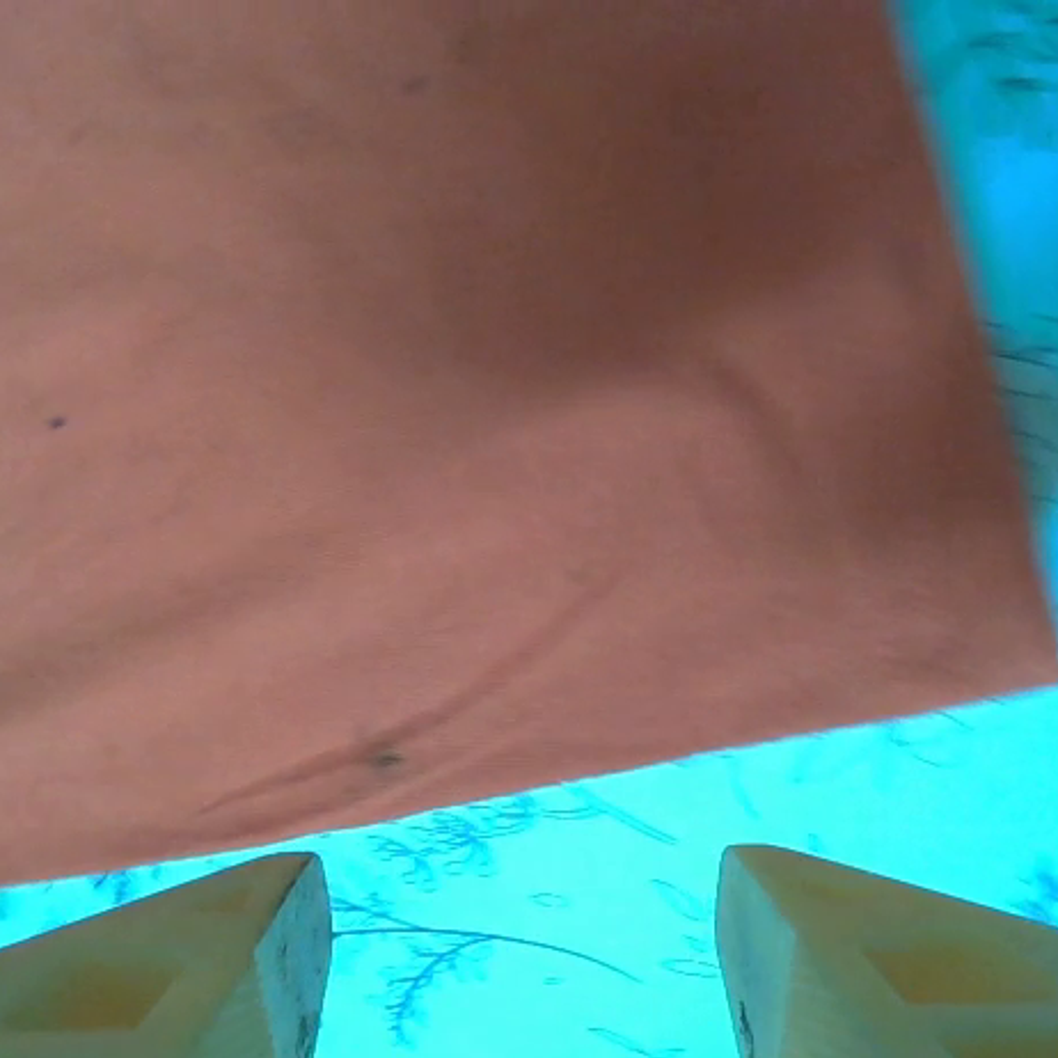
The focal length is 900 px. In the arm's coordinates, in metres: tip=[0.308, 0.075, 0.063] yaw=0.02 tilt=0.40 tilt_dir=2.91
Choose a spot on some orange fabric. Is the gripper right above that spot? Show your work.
Orange fabric: pixel (335, 413)
Going straight down, the gripper lands at: (646, 672)
Error right in the image ~ -0.051 m
Error up in the image ~ 0.038 m
Image right, in the arm's axes = (cos(yaw), sin(yaw)) = (cos(0.02), sin(0.02)) = (1.000, 0.020)
Image up, in the arm's axes = (-sin(yaw), cos(yaw)) = (-0.020, 1.000)
Move = error right * image right + error up * image up = -0.051 * (1.000, 0.020) + 0.038 * (-0.020, 1.000) = (-0.052, 0.037) m
Goal = tip + move = (0.308, 0.075) + (-0.052, 0.037) = (0.256, 0.112) m
Distance to move = sqrt((-0.052)**2 + 0.037**2) = 0.064 m
Lined up (within 0.02 m)? 0.064 >= 0.02, so no
